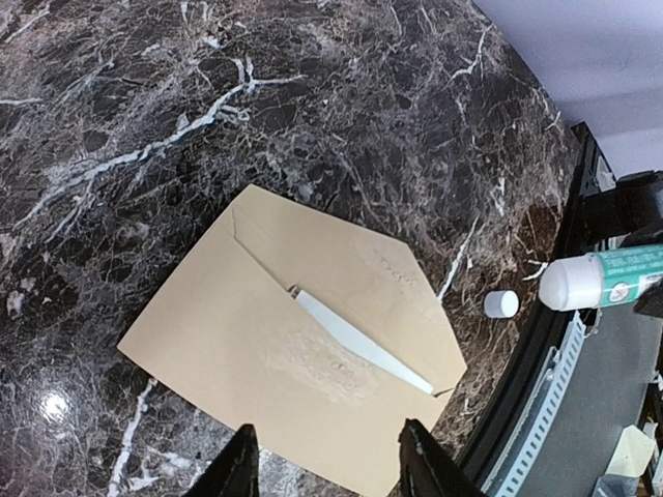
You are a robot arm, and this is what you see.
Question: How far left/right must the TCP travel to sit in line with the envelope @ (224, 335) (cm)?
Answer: 6.1 to the left

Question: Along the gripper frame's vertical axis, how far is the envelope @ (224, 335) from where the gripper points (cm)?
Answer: 4.1 down

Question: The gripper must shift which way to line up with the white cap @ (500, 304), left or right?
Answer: right

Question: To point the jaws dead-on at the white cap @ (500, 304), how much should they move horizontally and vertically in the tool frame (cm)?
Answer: 14.7 to the right, 6.7 down

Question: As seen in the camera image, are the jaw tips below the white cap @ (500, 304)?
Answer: Yes.

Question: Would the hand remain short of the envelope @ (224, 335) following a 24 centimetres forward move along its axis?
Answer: No.

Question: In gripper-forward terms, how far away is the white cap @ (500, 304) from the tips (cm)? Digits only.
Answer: 16.9

